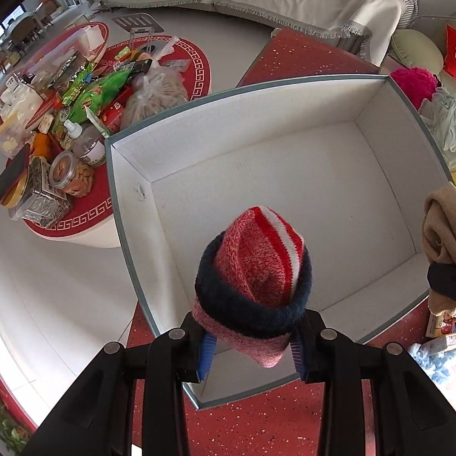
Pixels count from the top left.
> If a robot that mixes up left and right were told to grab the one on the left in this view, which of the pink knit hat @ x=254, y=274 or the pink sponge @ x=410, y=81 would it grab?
The pink sponge
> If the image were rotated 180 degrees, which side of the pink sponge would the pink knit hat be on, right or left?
Right
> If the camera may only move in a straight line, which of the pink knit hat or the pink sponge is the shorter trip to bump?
The pink knit hat
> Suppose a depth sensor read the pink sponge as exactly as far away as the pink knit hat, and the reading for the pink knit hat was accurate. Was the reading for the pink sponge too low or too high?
Too low
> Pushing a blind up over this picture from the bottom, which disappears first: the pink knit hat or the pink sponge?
The pink knit hat
